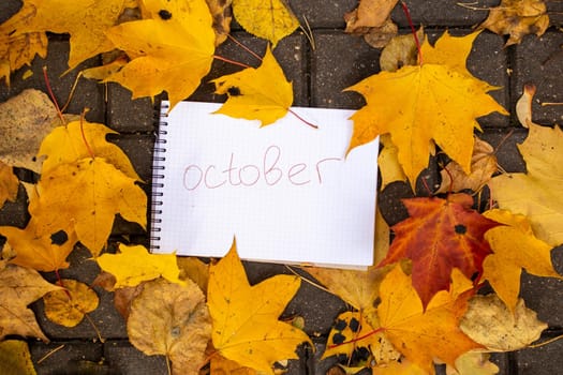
Q1. depth from camera for the white notepad page
Use a full sentence.
A1. The white notepad page is at a depth of 81.6 cm.

Q2. I'm wondering whether the yellow maple leaf at (424,110) is less wide than 9.5 cm.
A2. nope

Q3. How much is the distance from the yellow maple leaf at (424,110) to the white notepad page at (265,188)? Use a full sentence.
A3. The direct distance between the yellow maple leaf at (424,110) and the white notepad page at (265,188) works out to 16.9 cm.

Q4. What does the white notepad page measure lengthwise? Use a full sentence.
A4. The span of the white notepad page along its longest direction is 21.3 cm.

Q5. Can you estimate how wide the spiral binding actually is? Use a full sentence.
A5. To fit around the spiral binding, the fingers should spread 1.0 cm.

Q6. Checking: how far is the spiral binding from my camera right now? Use a full sentence.
A6. The spiral binding lies at roughly 81.5 cm from the camera.

Q7. What's the span of the spiral binding along its longest direction? Use a full sentence.
A7. The estimated length of the spiral binding is 14.1 cm.

